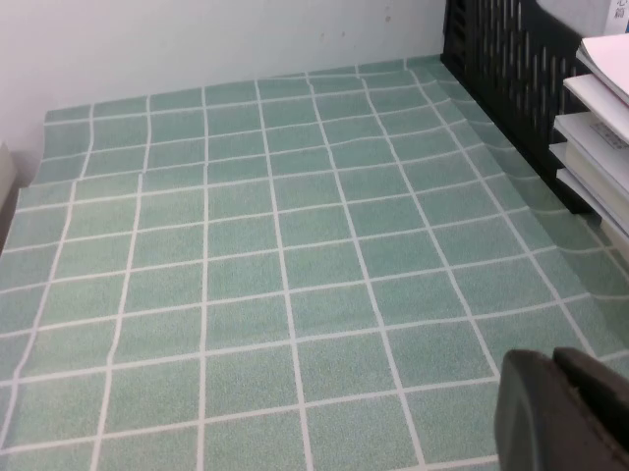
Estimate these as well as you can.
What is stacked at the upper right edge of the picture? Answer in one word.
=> Paper
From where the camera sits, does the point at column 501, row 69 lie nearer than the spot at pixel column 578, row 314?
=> no
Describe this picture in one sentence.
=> A mostly empty green surface with a grid of light lines is seen from above, with a white wall behind it, a black mesh object and white sheets at the right, and part of a dark gripper in the lower right corner.
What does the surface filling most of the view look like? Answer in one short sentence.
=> It is a flat green surface marked with a grid of pale lines.
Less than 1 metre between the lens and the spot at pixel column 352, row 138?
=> yes
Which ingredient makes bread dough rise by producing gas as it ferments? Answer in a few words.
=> Yeast
